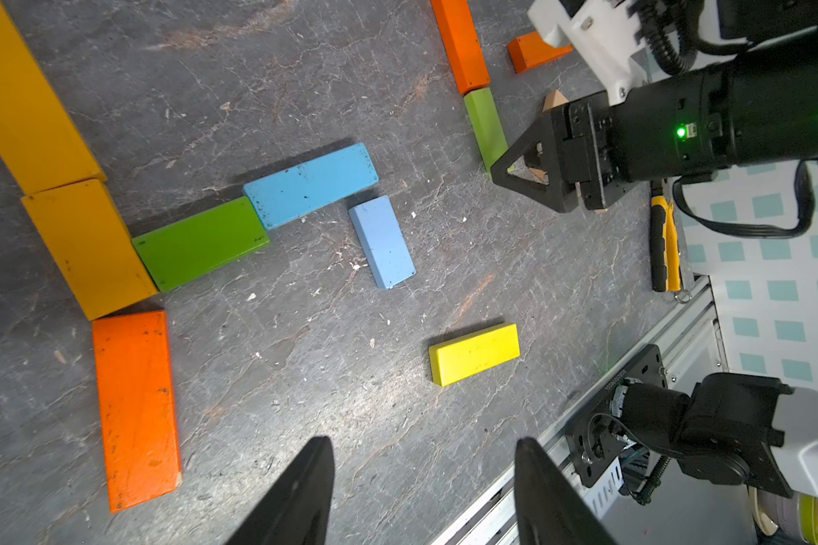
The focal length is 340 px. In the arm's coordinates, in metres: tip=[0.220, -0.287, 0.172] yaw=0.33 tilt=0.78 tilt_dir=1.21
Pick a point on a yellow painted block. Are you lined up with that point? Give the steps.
Yellow painted block: pixel (72, 213)
Going straight down, the gripper lands at: (296, 369)
Offset right in the picture ≈ -0.110 m
Offset up in the picture ≈ 0.081 m
Picture right, in the arm's axes = (cos(yaw), sin(yaw)) = (cos(0.33), sin(0.33)) = (0.946, 0.324)
Picture up, in the arm's axes = (-sin(yaw), cos(yaw)) = (-0.324, 0.946)
Move = offset right × picture right + offset up × picture up = -0.110 × (0.946, 0.324) + 0.081 × (-0.324, 0.946) = (-0.130, 0.041) m
New position = tip + move = (0.220, -0.287) + (-0.130, 0.041) = (0.090, -0.246) m
Distance to move = √((-0.130)² + 0.041²) = 0.136 m
Lined up (within 0.02 m)? 0.136 ≥ 0.02, so no
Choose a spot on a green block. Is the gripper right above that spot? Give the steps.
Green block: pixel (181, 251)
Going straight down, the gripper lands at: (296, 369)
Offset right in the picture ≈ -0.066 m
Offset up in the picture ≈ 0.067 m
Picture right, in the arm's axes = (cos(yaw), sin(yaw)) = (cos(0.33), sin(0.33)) = (0.946, 0.324)
Picture up, in the arm's axes = (-sin(yaw), cos(yaw)) = (-0.324, 0.946)
Move = offset right × picture right + offset up × picture up = -0.066 × (0.946, 0.324) + 0.067 × (-0.324, 0.946) = (-0.084, 0.042) m
New position = tip + move = (0.220, -0.287) + (-0.084, 0.042) = (0.136, -0.245) m
Distance to move = √((-0.084)² + 0.042²) = 0.094 m
Lined up (within 0.02 m)? 0.094 ≥ 0.02, so no
